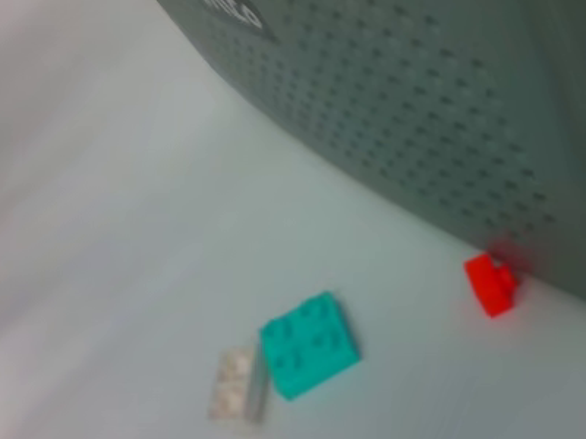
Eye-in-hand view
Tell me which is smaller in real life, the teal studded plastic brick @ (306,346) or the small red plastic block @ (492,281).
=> small red plastic block
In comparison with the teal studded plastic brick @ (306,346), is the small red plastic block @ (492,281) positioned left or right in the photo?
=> right
